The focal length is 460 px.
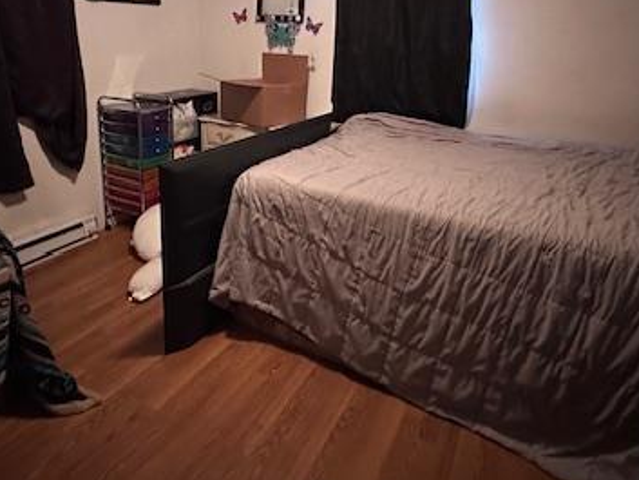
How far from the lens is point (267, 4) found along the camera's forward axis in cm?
307

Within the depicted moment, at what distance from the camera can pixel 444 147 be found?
2.42 metres

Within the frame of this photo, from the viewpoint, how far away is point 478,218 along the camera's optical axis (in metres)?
1.57

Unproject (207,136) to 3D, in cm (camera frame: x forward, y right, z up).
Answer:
(314, -80, 74)

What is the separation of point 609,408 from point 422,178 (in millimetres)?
939

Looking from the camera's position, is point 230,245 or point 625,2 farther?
point 625,2

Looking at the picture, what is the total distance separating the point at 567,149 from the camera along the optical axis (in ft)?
7.95

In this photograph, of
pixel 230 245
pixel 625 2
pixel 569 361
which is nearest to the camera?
pixel 569 361

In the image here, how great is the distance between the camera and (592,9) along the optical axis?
2.38 m

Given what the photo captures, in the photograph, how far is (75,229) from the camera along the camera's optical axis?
268 cm

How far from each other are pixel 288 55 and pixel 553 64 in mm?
1598

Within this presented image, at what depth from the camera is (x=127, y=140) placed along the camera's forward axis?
8.85ft

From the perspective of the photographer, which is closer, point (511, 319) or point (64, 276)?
point (511, 319)

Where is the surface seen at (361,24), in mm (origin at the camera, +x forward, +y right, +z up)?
(2781, 255, 1355)

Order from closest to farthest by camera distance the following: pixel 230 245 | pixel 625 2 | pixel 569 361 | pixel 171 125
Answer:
pixel 569 361, pixel 230 245, pixel 625 2, pixel 171 125

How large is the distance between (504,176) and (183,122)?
205 cm

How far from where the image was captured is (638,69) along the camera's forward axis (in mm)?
2397

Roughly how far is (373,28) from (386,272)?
5.85 ft

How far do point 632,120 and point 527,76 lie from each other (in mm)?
551

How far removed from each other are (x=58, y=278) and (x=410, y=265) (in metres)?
1.83

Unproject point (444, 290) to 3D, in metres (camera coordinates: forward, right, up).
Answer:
(1.61, 0.40, -0.15)

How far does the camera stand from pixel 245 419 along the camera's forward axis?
166 centimetres

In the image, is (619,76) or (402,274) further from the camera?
(619,76)
